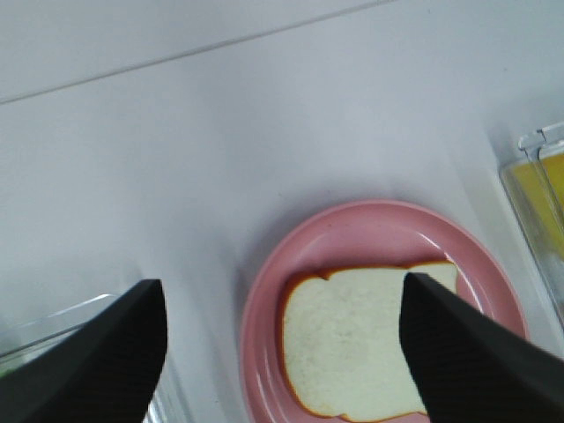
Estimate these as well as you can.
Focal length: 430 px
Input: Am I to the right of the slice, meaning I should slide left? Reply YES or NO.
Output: NO.
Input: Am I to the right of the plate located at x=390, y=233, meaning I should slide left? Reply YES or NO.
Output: NO.
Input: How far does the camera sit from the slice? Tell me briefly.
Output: Maybe 29.6 centimetres.
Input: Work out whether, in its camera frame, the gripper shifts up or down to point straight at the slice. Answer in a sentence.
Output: It has to go down to point at the slice.
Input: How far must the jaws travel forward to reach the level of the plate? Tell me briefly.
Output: Approximately 19.6 centimetres.
